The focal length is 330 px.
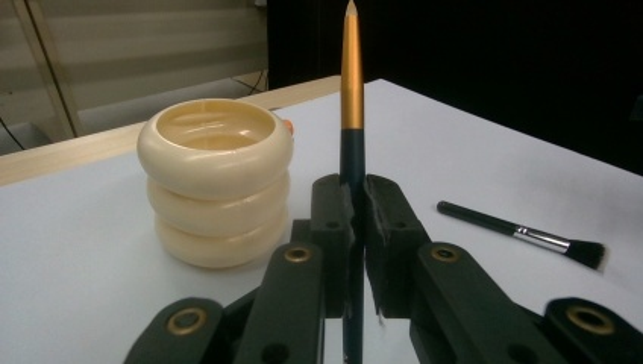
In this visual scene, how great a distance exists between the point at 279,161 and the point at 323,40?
132.5 cm

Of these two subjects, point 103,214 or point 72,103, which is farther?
point 72,103

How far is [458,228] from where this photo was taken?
316mm

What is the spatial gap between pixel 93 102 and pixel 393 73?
45.76 inches

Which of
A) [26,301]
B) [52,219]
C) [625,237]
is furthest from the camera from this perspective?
[625,237]

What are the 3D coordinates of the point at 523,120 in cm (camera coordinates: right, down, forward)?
(54.5, -16.6, 88.1)

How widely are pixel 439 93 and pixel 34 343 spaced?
108.2cm

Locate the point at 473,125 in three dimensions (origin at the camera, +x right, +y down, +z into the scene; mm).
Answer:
(243, -91, 524)

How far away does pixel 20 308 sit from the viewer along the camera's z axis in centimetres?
20.3

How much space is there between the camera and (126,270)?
234 millimetres

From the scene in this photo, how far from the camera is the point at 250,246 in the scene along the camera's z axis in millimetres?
239

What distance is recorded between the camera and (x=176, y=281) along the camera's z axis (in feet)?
0.761

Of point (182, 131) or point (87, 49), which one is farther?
point (87, 49)

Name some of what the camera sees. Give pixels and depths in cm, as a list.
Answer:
- slim gold-and-black pencil (351, 91): 8.7 cm

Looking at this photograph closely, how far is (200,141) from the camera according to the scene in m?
0.263

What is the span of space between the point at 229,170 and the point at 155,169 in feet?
0.150

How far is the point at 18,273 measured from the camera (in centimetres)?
22.1

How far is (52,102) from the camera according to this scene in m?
1.175
